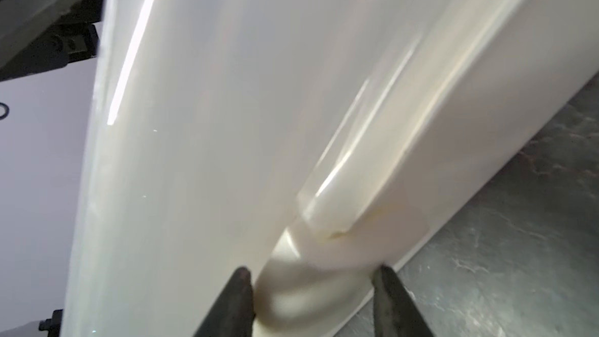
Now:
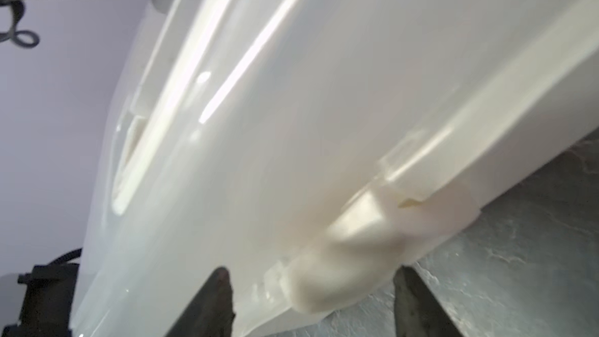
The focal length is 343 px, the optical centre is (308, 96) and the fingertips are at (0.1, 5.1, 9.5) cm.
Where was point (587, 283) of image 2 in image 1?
[545, 291]
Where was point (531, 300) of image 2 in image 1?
[497, 311]
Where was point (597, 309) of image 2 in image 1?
[557, 318]
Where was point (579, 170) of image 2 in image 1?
[529, 172]
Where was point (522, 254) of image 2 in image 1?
[486, 263]
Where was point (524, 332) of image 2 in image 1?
out of view
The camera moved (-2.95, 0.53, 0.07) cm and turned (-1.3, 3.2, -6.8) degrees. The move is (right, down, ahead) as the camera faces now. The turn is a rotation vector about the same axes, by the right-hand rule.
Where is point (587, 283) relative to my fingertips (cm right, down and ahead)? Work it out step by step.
Same point in image 1: (545, 291)
Lens distortion: small
Without the rotation = (545, 291) rotated by (1.3, -3.2, 6.8) degrees = (492, 299)
Parallax in x = 492 - 587 = -95 px
Pixels from centre = 492 - 308 = 184 px
Depth = (focal length * move right - pixels from centre * move ahead) / parallax = (343 * (-2.95) - 184 * 0.07) / (-95) = (-1011.85 - 12.88) / (-95) = -1024.73 / (-95) = 10.8 cm
Right of the camera ~ 8.8 cm
Down from the camera ~ 5.6 cm
Offset = (right, down, depth) - fingertips = (8.8, 5.6, 10.8) - (0.1, 5.1, 9.5) = (8.7, 0.5, 1.3) cm
Would closing now pinch that exact spot? no
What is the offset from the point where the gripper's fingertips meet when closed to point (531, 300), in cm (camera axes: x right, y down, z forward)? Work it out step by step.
Same point in image 1: (497, 311)
Lens distortion: small
Without the rotation = (497, 311) rotated by (1.3, -3.2, 6.8) degrees = (445, 314)
Parallax in x = 445 - 531 = -86 px
Pixels from centre = 445 - 308 = 137 px
Depth = (focal length * move right - pixels from centre * move ahead) / parallax = (343 * (-2.95) - 137 * 0.07) / (-86) = (-1011.85 - 9.59) / (-86) = -1021.44 / (-86) = 11.9 cm
Right of the camera ~ 7.7 cm
Down from the camera ~ 6.6 cm
Offset = (right, down, depth) - fingertips = (7.7, 6.6, 11.9) - (0.1, 5.1, 9.5) = (7.6, 1.5, 2.4) cm
Would closing now pinch that exact spot? no
